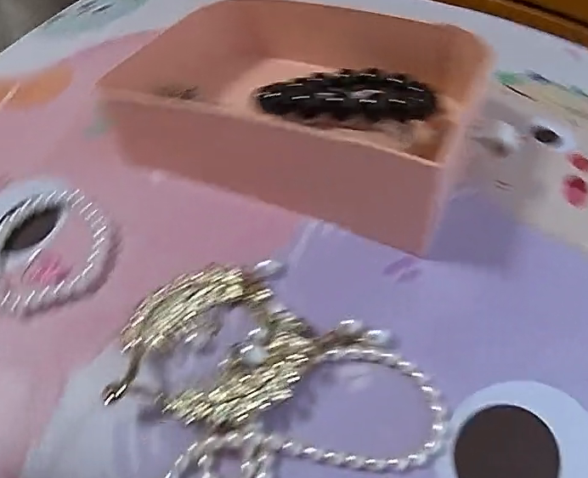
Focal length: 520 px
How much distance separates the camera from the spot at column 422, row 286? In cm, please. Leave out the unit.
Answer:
20.4
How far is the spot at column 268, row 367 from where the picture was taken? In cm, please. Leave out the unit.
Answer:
17.5
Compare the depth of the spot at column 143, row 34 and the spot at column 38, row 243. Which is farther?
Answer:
spot at column 143, row 34
